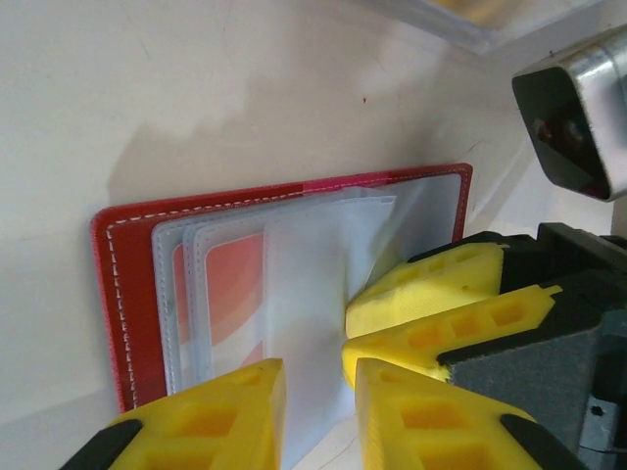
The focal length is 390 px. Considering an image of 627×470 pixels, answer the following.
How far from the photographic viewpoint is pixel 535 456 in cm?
5.4

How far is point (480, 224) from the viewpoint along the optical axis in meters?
0.211

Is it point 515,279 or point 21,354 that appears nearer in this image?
point 21,354

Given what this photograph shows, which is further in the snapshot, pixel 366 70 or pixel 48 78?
pixel 366 70

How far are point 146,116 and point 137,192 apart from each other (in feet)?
0.057

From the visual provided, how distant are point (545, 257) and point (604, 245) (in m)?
0.018

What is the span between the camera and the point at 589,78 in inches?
3.81

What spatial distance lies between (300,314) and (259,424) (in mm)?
67

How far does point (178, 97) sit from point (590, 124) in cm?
10.6

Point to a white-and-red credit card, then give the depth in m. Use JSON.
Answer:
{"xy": [230, 295], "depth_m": 0.109}

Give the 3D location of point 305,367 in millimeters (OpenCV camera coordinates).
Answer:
(-3, 48, 138)

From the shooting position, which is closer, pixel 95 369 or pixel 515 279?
pixel 95 369

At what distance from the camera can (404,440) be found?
5.8 centimetres

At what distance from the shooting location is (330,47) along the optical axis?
0.113 meters

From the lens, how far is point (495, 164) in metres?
0.201

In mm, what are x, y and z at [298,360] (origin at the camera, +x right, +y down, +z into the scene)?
(-5, 44, 135)

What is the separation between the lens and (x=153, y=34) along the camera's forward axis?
0.082 m

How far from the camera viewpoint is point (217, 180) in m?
0.102
